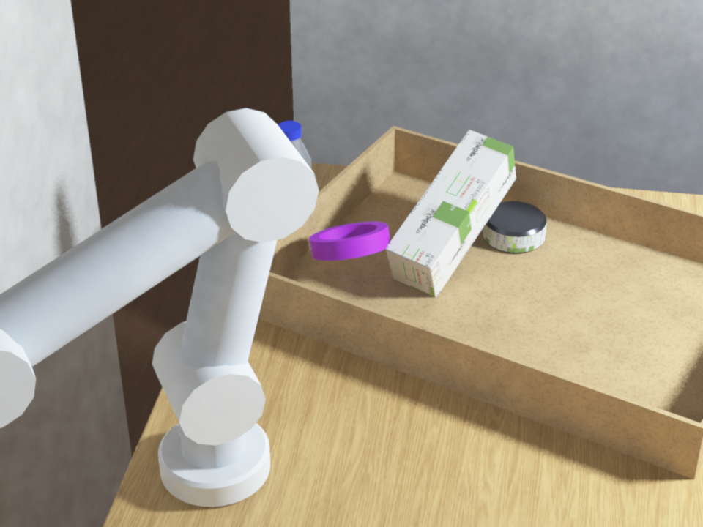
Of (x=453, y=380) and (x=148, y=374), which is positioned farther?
(x=148, y=374)

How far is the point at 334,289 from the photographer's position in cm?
177.0

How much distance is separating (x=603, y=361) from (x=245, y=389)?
48.8 centimetres

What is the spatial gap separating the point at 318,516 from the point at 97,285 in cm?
38.4

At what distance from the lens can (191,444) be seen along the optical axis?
1442 millimetres

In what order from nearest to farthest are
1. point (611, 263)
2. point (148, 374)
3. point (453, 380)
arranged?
point (453, 380) < point (611, 263) < point (148, 374)

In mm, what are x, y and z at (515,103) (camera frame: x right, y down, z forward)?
(272, -265, 2251)

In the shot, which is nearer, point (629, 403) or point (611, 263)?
point (629, 403)

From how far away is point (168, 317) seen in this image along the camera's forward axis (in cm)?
292.8

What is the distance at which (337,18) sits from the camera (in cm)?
221.6

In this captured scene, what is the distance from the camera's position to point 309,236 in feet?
5.999

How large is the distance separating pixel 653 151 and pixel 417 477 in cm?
97.6

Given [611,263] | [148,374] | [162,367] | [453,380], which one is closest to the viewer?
[162,367]

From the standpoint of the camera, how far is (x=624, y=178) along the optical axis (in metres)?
2.299

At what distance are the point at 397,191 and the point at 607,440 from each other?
1.893 ft

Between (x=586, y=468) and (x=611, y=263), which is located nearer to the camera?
(x=586, y=468)

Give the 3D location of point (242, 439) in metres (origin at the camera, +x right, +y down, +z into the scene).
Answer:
(-0.117, 0.190, 1.464)

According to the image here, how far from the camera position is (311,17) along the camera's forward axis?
87.48 inches

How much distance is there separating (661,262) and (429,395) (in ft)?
1.368

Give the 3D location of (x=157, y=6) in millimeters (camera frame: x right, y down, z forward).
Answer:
(-600, -795, 4208)

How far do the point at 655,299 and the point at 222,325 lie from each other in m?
0.653

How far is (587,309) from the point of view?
5.680 ft

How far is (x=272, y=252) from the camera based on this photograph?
4.400 feet
